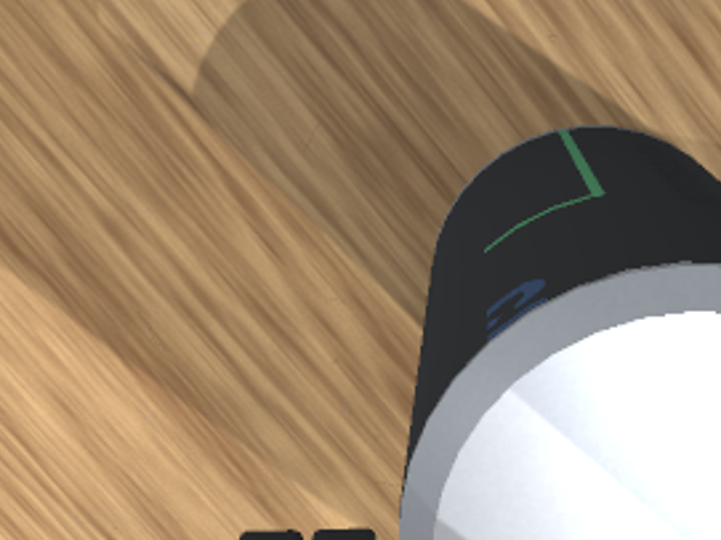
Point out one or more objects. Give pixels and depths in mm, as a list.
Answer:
- can [674, 458]: 123 mm

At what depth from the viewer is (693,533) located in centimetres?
12.5

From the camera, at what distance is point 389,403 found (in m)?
0.26

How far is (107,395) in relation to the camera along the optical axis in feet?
0.86

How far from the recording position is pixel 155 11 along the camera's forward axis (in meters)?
0.24

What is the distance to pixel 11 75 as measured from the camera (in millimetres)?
245

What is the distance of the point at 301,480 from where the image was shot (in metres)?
0.26

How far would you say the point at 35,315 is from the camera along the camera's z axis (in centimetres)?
25.8

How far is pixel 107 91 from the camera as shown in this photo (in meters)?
0.24
